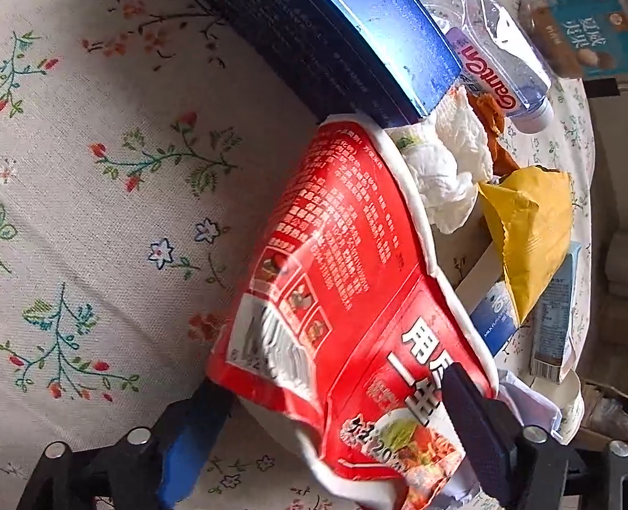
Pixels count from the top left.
Query: The spot at pixel [140, 270] and the spot at pixel [277, 294]: which is further from the camera? Reply in plain English.
Result: The spot at pixel [140, 270] is the more distant one.
Query: Which has more distance from the camera: the spot at pixel [196, 91] or the spot at pixel [571, 217]? Reply in plain English.
Result: The spot at pixel [571, 217] is the more distant one.
Query: camera to the spot at pixel [250, 79] distance pls
Reply in plain English.
Result: I'd say 11.2 cm.
Query: What's the range from the camera to the spot at pixel [116, 376]? Reply in plain English.
Result: 9.5 cm.
Query: What distance is the spot at pixel [432, 439] from the camera at? Reply in plain English.
Result: Somewhere near 9.9 cm.
Query: How far is the spot at pixel [250, 79] located from the spot at pixel [432, 439]? Reply in plain English.
Result: Looks like 15.2 cm.
